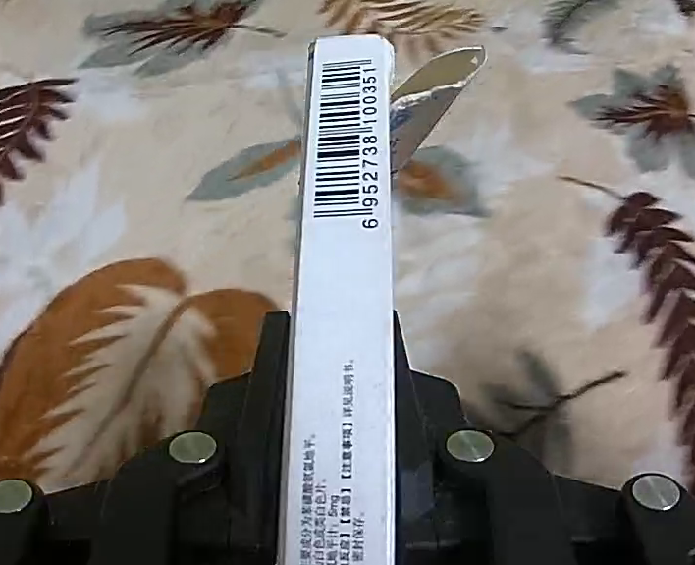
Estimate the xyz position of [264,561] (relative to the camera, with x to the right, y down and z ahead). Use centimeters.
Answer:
(-1.0, 3.7, 7.2)

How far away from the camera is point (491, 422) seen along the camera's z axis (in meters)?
0.231

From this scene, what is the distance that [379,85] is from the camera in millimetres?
102

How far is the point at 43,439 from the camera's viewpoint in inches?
7.96

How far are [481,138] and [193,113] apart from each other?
17.5cm

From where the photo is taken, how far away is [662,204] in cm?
33.1

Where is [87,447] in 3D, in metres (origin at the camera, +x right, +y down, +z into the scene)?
(-0.095, 0.065, 0.205)

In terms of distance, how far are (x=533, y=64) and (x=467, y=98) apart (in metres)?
0.106

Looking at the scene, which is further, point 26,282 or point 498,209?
point 498,209

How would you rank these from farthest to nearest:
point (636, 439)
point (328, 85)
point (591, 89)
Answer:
point (591, 89), point (636, 439), point (328, 85)

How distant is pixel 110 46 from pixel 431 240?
0.276 m

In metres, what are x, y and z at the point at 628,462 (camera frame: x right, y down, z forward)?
(0.115, 0.078, 0.224)

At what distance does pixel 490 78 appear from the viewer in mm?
380

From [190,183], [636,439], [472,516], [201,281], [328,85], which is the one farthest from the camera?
[190,183]

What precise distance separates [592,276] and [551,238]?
1.23 inches

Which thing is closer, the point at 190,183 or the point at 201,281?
the point at 201,281

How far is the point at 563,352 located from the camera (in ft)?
0.842

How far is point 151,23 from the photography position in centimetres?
41.9

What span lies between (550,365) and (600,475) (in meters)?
0.054

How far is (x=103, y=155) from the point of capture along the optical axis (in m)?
0.315

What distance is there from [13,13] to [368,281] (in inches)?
18.66

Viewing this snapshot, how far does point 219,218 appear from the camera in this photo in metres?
0.296

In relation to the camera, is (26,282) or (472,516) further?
(26,282)
